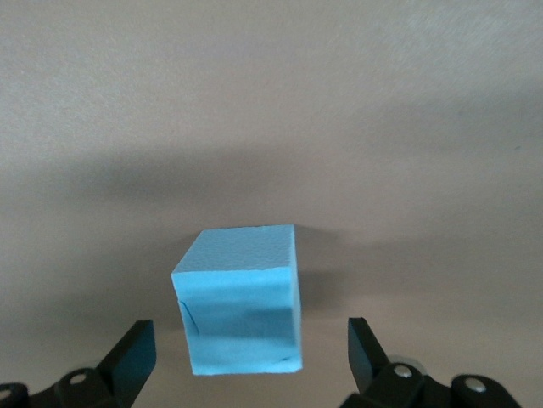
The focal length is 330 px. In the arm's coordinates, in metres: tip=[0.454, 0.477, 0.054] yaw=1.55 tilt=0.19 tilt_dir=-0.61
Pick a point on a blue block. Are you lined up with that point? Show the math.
Blue block: at (241, 300)
Spot straight below the gripper: (252, 325)
Gap right in the picture ≈ -0.002 m
Gap up in the picture ≈ 0.022 m
Picture right, in the arm's axes = (cos(yaw), sin(yaw)) = (cos(1.55), sin(1.55)) = (0.021, 1.000)
Picture up, in the arm's axes = (-sin(yaw), cos(yaw)) = (-1.000, 0.021)
Move = gap right × picture right + gap up × picture up = -0.002 × (0.021, 1.000) + 0.022 × (-1.000, 0.021) = (-0.022, -0.002) m
Goal = tip + move = (0.454, 0.477) + (-0.022, -0.002) = (0.432, 0.475) m
Distance to move = √((-0.022)² + (-0.002)²) = 0.022 m
Lined up (within 0.02 m)? 0.022 ≥ 0.02, so no
